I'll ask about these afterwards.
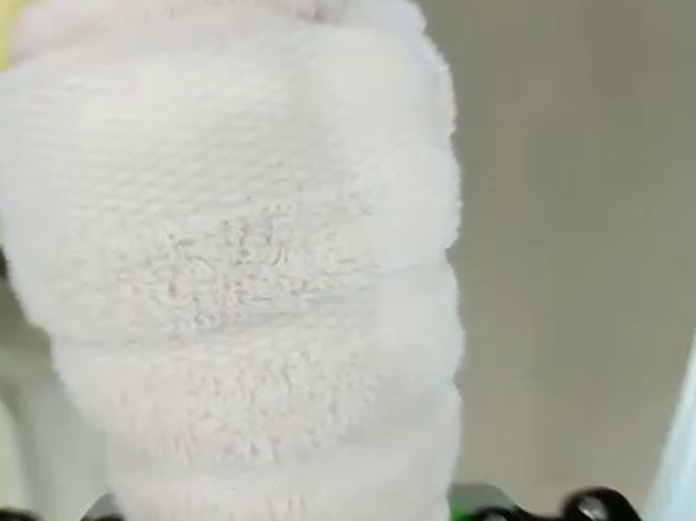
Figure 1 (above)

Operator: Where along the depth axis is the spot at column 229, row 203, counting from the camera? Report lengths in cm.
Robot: Somewhere near 7.7 cm.
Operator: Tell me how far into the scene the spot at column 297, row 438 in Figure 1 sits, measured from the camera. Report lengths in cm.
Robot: That's 8.7 cm.
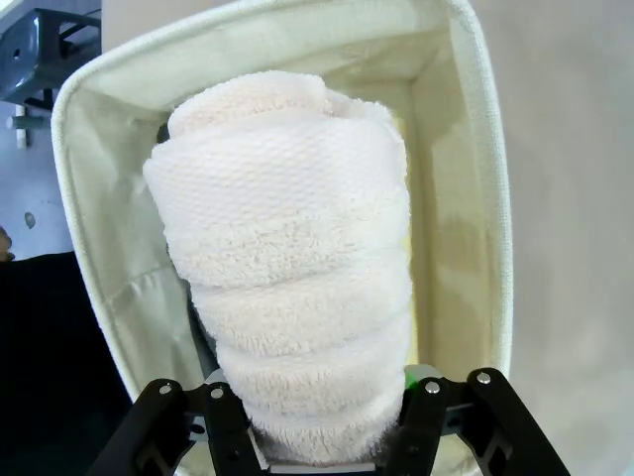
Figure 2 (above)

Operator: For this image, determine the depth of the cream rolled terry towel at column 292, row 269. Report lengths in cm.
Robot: Maybe 7.9 cm.
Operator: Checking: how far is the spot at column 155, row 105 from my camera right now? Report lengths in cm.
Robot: Roughly 19.5 cm.
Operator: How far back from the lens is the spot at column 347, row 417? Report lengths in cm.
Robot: Close to 9.2 cm.
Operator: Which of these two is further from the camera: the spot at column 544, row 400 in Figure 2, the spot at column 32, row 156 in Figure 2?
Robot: The spot at column 32, row 156 in Figure 2 is the more distant one.
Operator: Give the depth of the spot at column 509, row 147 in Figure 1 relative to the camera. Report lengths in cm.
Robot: It's about 33.2 cm away.
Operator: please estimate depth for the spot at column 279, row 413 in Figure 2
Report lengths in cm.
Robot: Somewhere near 9.1 cm.
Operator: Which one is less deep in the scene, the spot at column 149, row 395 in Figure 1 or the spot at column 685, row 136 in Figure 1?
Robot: The spot at column 149, row 395 in Figure 1 is in front.
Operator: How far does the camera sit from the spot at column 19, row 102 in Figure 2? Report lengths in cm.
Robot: Approximately 86.3 cm.
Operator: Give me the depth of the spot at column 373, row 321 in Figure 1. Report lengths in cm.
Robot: 8.8 cm or so.
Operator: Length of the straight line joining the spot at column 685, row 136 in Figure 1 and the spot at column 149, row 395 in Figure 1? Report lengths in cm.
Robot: They're about 34.3 cm apart.
